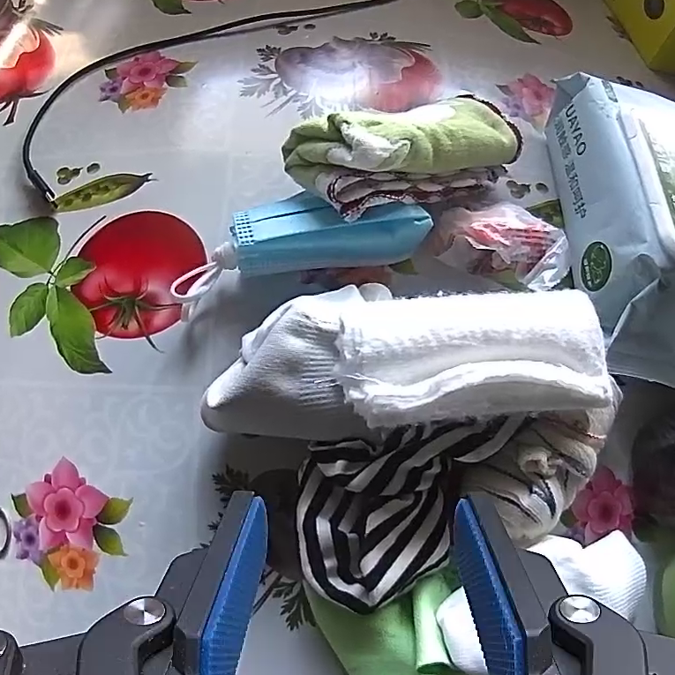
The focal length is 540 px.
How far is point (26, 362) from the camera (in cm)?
22.5
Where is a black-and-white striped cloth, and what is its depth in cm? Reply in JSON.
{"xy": [376, 507], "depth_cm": 19.3}
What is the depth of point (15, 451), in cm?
21.3
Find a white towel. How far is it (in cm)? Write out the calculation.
Pixel: (449, 356)
Edges: (472, 294), (480, 418)
Size in pixels = √((480 - 472)² + (418 - 294)²) = 124 px
Physical size ≈ 4.4 cm
Depth = focal length · physical size / size in pixels = 540 · 4.4 / 124 = 19.2 cm
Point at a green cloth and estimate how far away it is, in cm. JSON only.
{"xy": [459, 132], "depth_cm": 22.2}
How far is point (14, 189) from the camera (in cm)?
24.8
